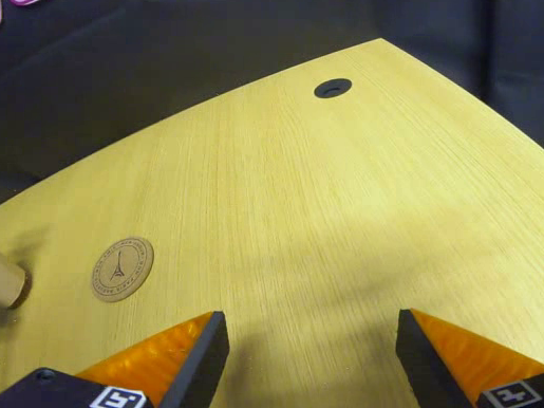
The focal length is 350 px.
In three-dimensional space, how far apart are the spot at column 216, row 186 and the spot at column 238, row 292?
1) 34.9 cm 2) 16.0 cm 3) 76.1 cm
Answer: 2
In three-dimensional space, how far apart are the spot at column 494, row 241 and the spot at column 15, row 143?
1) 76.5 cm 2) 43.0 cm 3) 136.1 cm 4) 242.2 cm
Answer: 1
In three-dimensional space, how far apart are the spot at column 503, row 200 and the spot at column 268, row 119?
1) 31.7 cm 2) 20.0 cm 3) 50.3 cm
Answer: 1
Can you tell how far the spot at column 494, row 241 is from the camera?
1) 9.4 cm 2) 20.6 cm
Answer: 2
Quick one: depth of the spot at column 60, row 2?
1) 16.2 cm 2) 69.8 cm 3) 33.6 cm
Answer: 3
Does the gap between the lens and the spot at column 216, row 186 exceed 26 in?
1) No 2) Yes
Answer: 1
